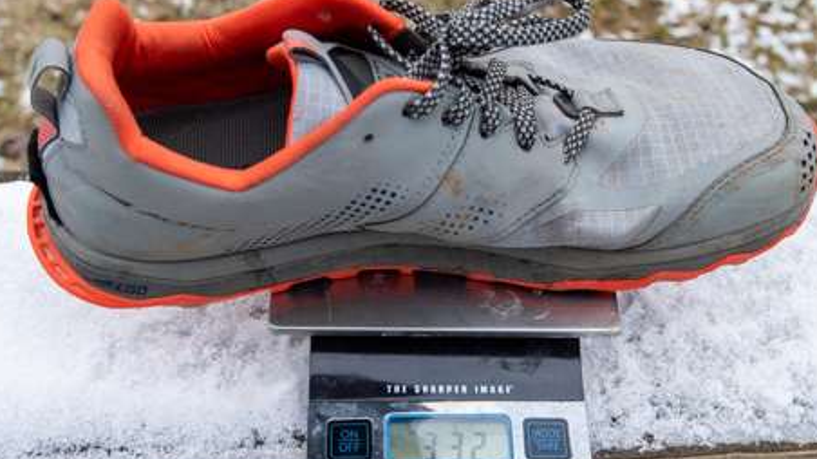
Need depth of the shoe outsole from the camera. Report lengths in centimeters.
46.0 centimeters
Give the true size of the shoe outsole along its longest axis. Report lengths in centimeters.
28.7 centimeters
